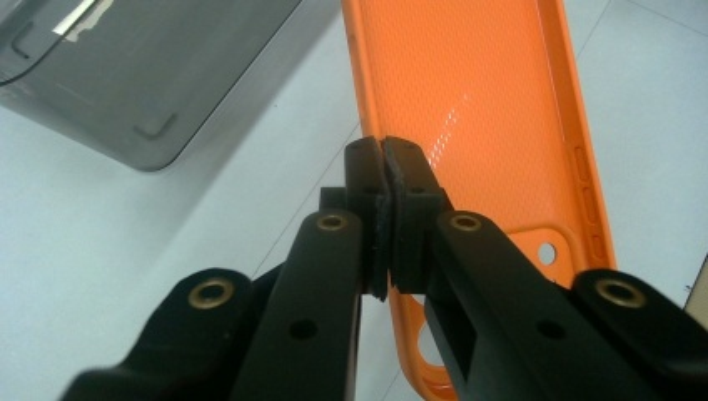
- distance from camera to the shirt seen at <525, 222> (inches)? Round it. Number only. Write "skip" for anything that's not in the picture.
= skip
- I'd like the distance from the camera to the grey box seen at <126, 76>. Answer in inches. Round it. Number only. Write "skip" for anything that's not in the picture.
= 9
- What's the length of the vector from the orange phone case seen at <468, 101> to the spot at <60, 27> (inches)? Round it. Number only. Write "skip" for anything that's not in the picture.
= 11
